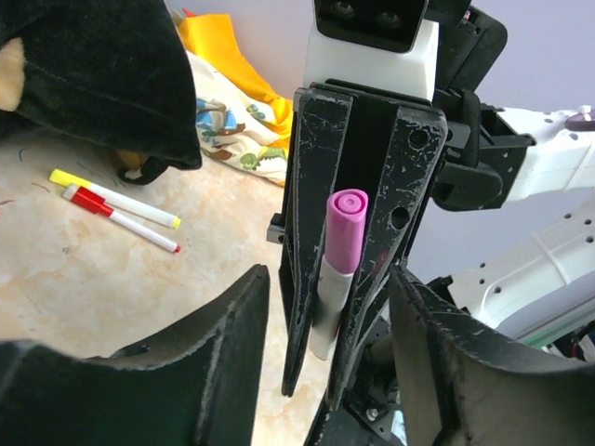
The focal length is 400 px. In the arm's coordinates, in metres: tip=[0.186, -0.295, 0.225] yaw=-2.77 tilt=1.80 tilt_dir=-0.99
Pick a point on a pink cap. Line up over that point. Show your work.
Pink cap: at (347, 202)
Spot straight below the gripper: (328, 275)
Offset right in the image ≈ -0.021 m (as if seen from straight overhead; perspective puts the point's pixel right of the landing spot)
Offset up in the image ≈ -0.011 m (as if seen from straight overhead; perspective puts the point's pixel above the landing spot)
Image right, in the arm's axes = (cos(yaw), sin(yaw)) = (cos(-2.77), sin(-2.77)) = (-0.932, -0.363)
Image up, in the arm's axes = (-sin(yaw), cos(yaw)) = (0.363, -0.932)
Move = offset right × image right + offset up × image up = -0.021 × (-0.932, -0.363) + (-0.011) × (0.363, -0.932) = (0.016, 0.018) m
Goal = tip + move = (0.186, -0.295) + (0.016, 0.018) = (0.202, -0.277) m
Length of the move = √(0.016² + 0.018²) = 0.024 m
Lined up to begin with (within 0.02 m)? 0.024 ≥ 0.02, so no
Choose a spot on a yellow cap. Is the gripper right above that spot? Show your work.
Yellow cap: at (62, 178)
Spot straight below the gripper: (328, 275)
Offset right in the image ≈ -0.136 m
Offset up in the image ≈ 0.198 m
Image right, in the arm's axes = (cos(yaw), sin(yaw)) = (cos(-2.77), sin(-2.77)) = (-0.932, -0.363)
Image up, in the arm's axes = (-sin(yaw), cos(yaw)) = (0.363, -0.932)
Move = offset right × image right + offset up × image up = -0.136 × (-0.932, -0.363) + 0.198 × (0.363, -0.932) = (0.199, -0.135) m
Goal = tip + move = (0.186, -0.295) + (0.199, -0.135) = (0.385, -0.430) m
Length of the move = √(0.199² + (-0.135)²) = 0.240 m
Lined up (within 0.02 m)? 0.240 ≥ 0.02, so no
